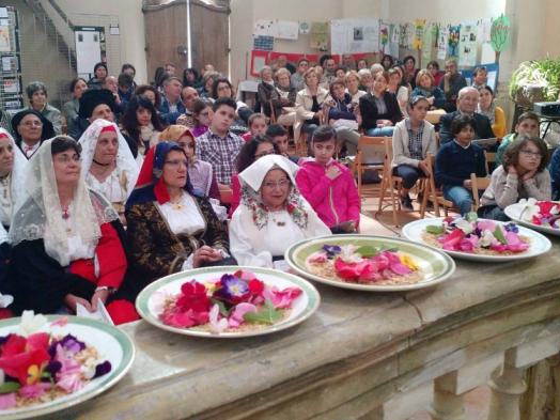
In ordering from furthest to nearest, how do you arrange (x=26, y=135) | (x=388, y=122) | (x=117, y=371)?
(x=388, y=122), (x=26, y=135), (x=117, y=371)

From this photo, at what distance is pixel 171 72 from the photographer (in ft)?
34.0

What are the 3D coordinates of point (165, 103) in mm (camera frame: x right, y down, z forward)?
(-1387, -1290, 7396)

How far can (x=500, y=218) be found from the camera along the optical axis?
3991mm

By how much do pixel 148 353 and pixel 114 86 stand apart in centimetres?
816

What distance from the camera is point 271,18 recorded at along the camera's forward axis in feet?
40.3

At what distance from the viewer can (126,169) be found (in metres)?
3.90

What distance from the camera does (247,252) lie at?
293 centimetres

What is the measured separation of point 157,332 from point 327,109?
727cm

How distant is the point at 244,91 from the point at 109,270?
8.14 metres

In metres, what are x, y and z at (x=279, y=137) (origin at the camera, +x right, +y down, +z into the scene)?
(-0.01, -0.55, 4.68)

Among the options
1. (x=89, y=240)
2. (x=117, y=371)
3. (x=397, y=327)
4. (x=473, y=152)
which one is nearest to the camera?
(x=117, y=371)

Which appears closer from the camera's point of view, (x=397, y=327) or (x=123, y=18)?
(x=397, y=327)

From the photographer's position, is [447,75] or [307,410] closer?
[307,410]

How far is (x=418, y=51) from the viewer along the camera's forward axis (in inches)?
467

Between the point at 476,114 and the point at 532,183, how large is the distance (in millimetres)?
2960

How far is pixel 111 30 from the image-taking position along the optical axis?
422 inches

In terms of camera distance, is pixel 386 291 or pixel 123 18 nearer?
pixel 386 291

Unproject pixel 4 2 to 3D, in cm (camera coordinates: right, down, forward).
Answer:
(-444, -335, 978)

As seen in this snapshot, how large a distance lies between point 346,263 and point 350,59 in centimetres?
1151

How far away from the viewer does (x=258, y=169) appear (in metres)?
3.00

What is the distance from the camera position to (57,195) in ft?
9.00

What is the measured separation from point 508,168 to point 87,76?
294 inches
